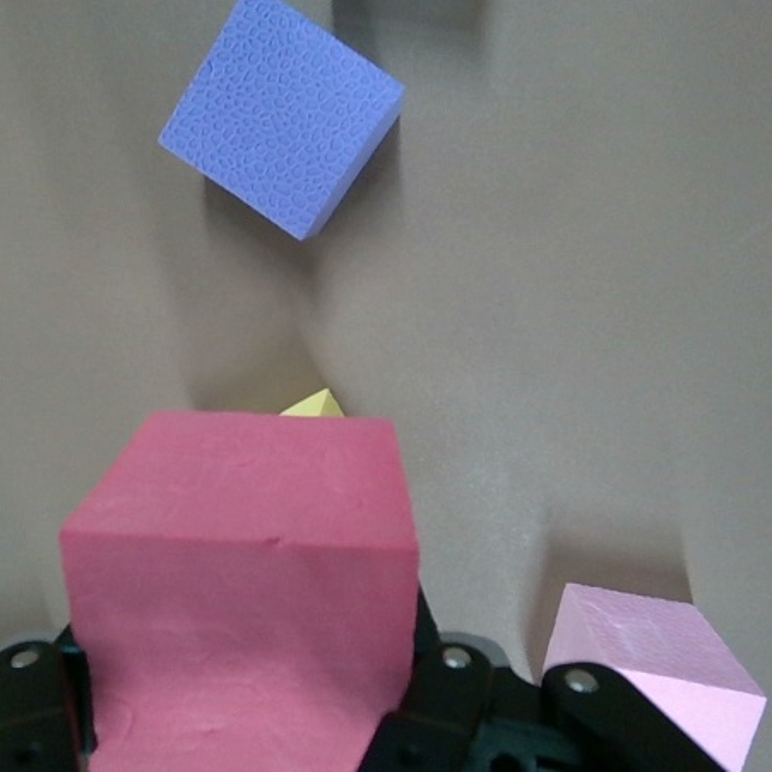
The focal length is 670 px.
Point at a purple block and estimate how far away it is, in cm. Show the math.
Position in the image: (283, 108)
Opposite edges: (226, 189), (333, 36)
Size in the image = sqrt((333 - 226)^2 + (189 - 36)^2) = 187 px
Actual size: about 6.0 cm
Depth = focal length * actual size / size in the image = 670 * 6.0 / 187 = 21.5 cm
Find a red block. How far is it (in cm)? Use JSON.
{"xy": [240, 576], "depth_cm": 11.1}
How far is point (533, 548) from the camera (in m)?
0.308
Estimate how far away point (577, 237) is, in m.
0.274
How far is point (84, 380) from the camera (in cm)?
31.4
